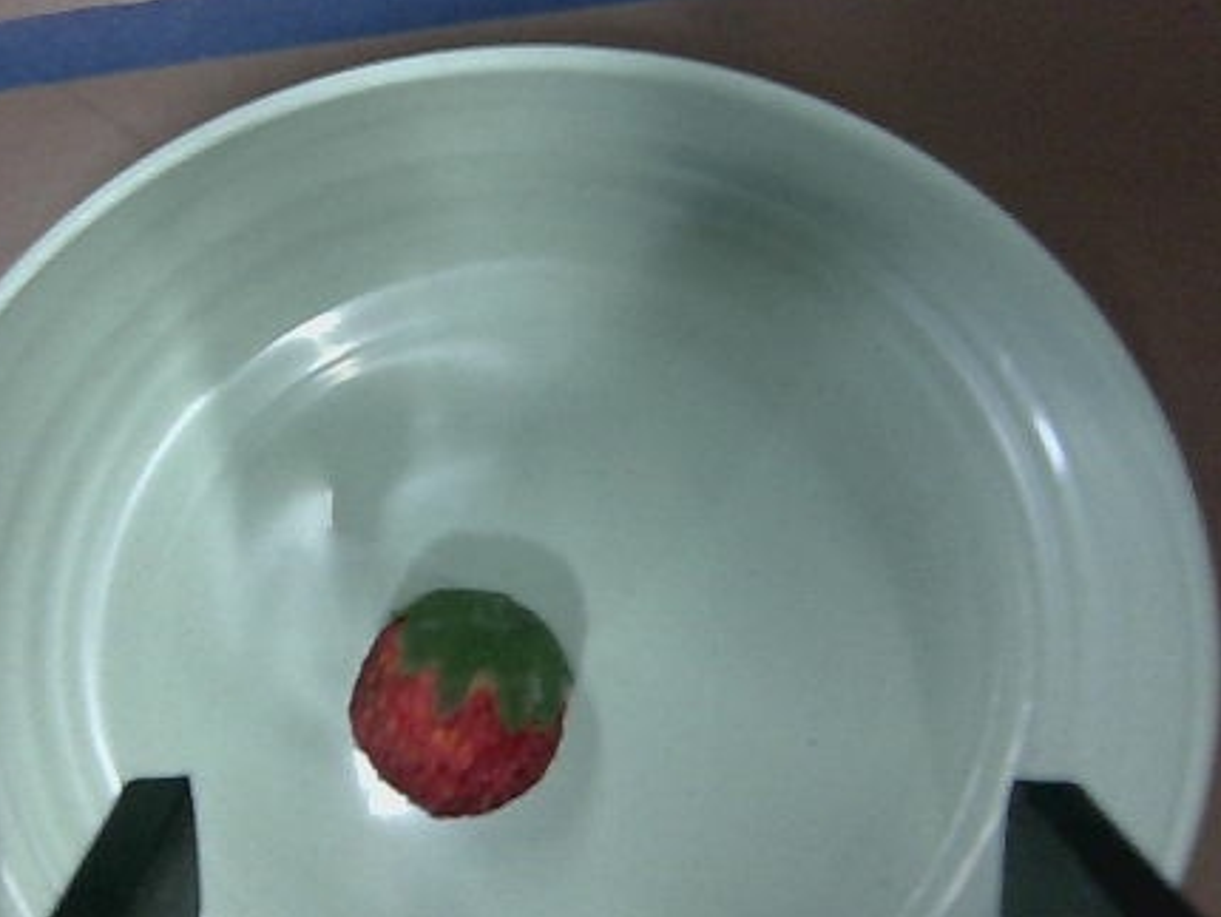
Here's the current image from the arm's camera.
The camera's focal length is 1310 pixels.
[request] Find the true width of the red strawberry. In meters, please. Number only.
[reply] 0.036
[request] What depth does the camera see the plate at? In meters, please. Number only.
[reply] 0.210
